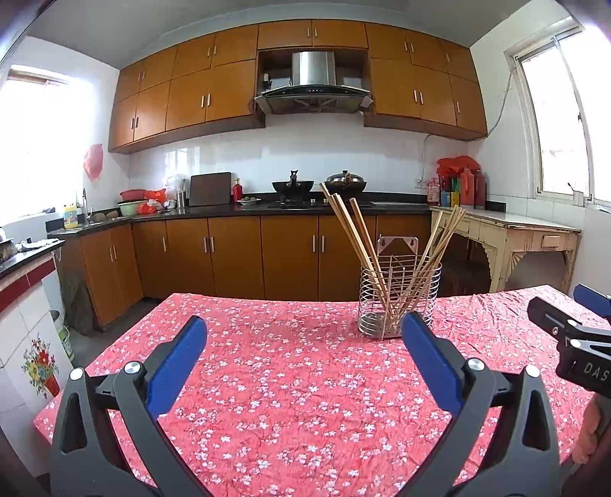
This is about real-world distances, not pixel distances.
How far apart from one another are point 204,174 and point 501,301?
2.26 m

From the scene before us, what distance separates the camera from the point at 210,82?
1.43 m

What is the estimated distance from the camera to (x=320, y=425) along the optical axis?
21.1 cm

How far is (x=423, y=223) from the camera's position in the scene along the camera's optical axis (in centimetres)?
145.0

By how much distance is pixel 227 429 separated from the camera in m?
0.20

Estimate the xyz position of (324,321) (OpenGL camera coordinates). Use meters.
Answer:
(0.038, -0.140, -0.439)

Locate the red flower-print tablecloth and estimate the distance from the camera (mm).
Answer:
(298,401), 249 mm

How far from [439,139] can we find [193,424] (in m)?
2.48

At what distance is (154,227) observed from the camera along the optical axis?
152.9 cm

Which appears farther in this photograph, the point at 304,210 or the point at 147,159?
the point at 147,159

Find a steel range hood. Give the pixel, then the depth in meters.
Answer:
(313, 88), 1.373 meters

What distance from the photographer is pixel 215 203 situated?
6.365 ft

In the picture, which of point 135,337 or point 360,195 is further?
point 360,195

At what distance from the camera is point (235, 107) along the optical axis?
4.876ft

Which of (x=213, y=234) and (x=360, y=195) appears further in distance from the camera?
(x=360, y=195)

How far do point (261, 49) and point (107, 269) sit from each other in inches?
80.18

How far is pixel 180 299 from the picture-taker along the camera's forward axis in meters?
0.51

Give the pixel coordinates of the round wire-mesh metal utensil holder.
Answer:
[399,301]

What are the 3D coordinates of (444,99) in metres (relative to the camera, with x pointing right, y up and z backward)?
(1.138, 1.215, -1.392)
